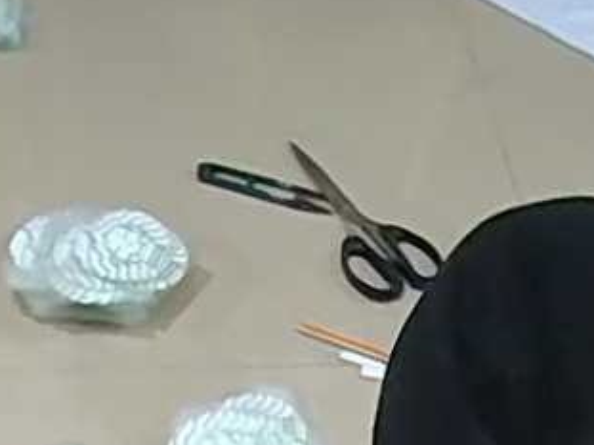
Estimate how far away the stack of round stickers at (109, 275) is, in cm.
79.6
